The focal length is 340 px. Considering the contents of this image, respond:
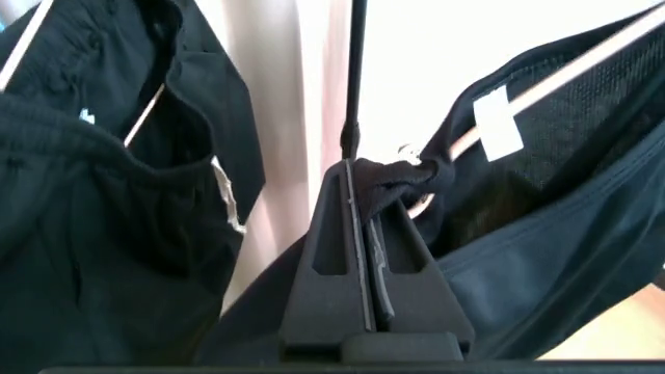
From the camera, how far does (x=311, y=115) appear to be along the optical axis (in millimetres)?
778

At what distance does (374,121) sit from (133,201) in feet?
2.458

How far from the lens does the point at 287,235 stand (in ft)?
3.675

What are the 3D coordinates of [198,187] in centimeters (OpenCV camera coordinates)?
(-12.9, 0.0, 33.5)

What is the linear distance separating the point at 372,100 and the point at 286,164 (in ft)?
0.929

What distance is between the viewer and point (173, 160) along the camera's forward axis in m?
0.380

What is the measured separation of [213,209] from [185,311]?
119 mm

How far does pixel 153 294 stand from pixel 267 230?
0.719 m

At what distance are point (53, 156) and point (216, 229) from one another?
23.4cm

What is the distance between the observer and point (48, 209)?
0.776 ft

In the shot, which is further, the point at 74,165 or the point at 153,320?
the point at 153,320

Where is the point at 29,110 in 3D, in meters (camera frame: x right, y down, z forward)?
(-0.170, -0.044, 0.190)

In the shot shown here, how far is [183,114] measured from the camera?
0.352m

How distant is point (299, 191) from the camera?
3.195 feet

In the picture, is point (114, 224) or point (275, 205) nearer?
point (114, 224)

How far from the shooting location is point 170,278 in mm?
353

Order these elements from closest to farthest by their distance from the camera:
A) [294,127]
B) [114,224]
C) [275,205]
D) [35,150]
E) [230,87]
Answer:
[35,150]
[114,224]
[230,87]
[294,127]
[275,205]

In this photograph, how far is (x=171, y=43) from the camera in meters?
0.359

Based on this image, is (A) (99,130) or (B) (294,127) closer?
(A) (99,130)

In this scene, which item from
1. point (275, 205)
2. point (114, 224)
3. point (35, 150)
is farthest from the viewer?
point (275, 205)

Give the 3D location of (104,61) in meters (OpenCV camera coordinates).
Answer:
(-0.204, -0.114, 0.304)

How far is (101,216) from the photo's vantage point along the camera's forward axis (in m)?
0.274

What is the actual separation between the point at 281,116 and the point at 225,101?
28.2 centimetres
